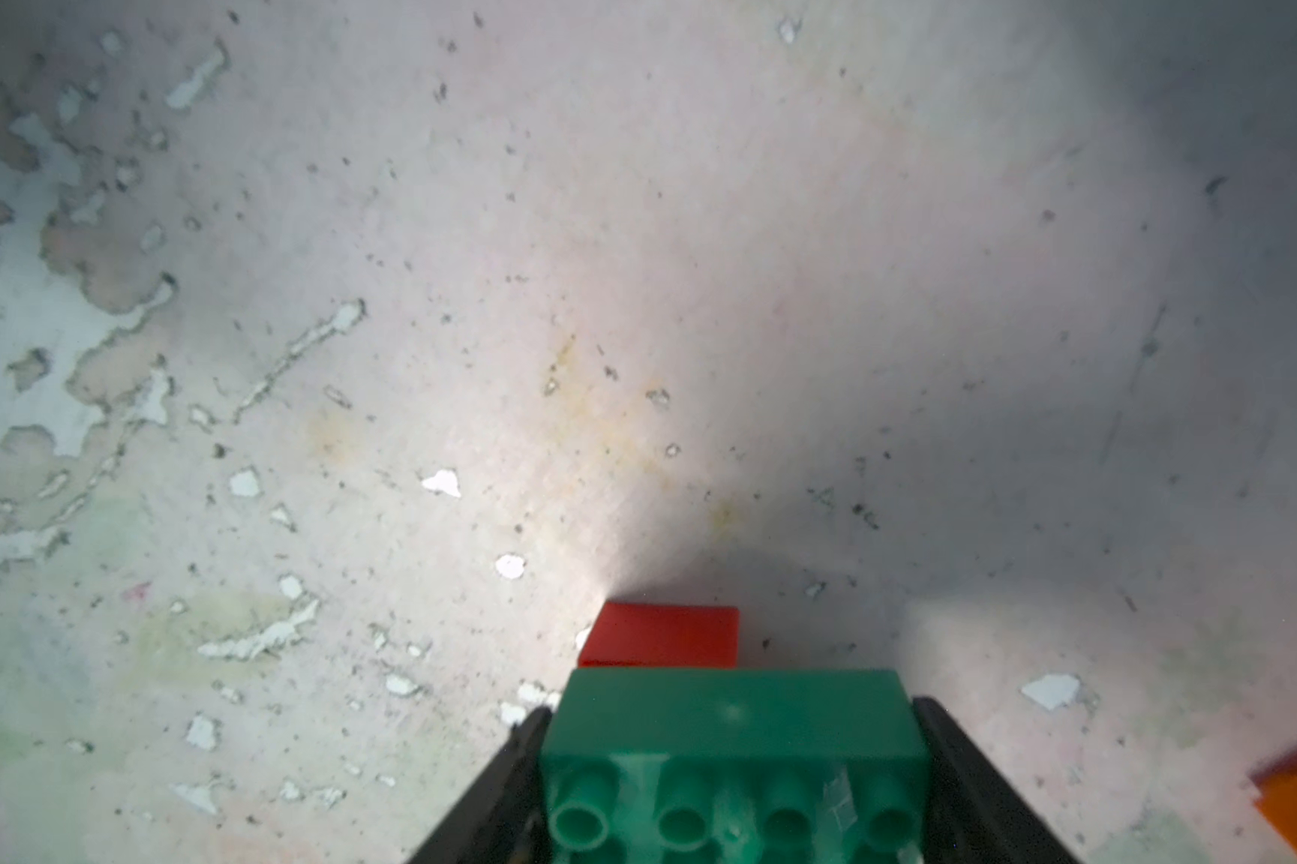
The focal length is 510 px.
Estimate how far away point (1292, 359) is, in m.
0.09
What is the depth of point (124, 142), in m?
0.09
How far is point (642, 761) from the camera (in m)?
0.07
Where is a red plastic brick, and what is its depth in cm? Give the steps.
Position in the image: (663, 635)
Endpoints: (589, 634), (738, 635)
Size in pixels = sqrt((738 - 589)**2 + (635 - 634)**2) = 149 px
True size ~ 3.0 cm
Distance = focal length * true size / size in pixels = 510 * 3.0 / 149 = 10.3 cm
